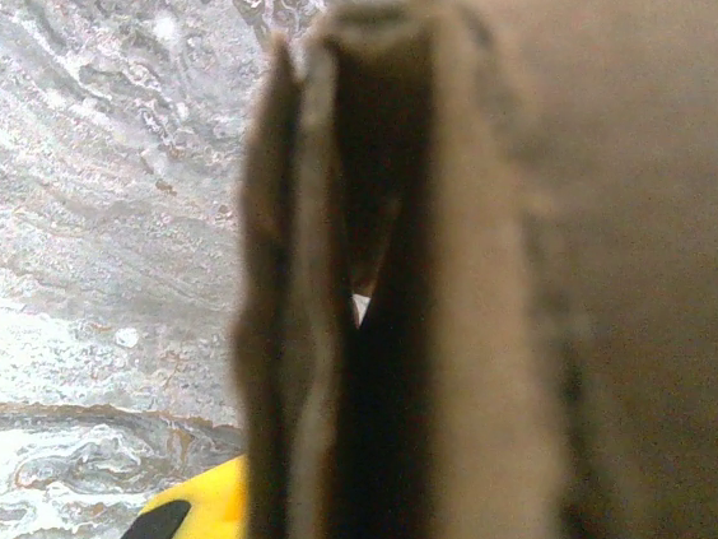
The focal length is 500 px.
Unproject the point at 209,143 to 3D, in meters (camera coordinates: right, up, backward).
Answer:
(-0.086, 0.072, -0.283)

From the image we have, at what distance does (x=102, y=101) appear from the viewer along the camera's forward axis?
26.0cm

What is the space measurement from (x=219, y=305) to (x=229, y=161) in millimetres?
83

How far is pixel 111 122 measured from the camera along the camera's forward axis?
26.1cm

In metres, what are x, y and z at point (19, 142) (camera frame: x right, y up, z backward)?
(-0.168, 0.063, -0.241)

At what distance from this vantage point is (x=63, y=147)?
9.83 inches

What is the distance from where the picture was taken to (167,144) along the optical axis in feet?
0.895

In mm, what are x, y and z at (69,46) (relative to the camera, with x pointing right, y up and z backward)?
(-151, 116, -254)

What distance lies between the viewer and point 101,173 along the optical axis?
25.7cm

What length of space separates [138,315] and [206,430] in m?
0.072

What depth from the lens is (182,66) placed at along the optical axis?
10.99 inches

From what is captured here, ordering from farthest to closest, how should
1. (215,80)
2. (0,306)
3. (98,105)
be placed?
1. (215,80)
2. (98,105)
3. (0,306)

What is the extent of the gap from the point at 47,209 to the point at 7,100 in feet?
0.187

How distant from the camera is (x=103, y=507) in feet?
0.810

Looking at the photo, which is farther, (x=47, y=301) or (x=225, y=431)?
(x=225, y=431)

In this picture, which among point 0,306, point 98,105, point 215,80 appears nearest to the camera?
point 0,306

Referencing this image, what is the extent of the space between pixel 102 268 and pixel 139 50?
0.122 m

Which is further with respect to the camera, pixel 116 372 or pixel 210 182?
pixel 210 182

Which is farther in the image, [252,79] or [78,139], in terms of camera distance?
[252,79]

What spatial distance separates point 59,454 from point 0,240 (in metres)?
0.107

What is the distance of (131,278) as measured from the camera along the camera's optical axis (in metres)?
0.260

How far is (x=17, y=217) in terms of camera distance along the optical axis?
23.9cm

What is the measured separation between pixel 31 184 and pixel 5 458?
0.429 feet
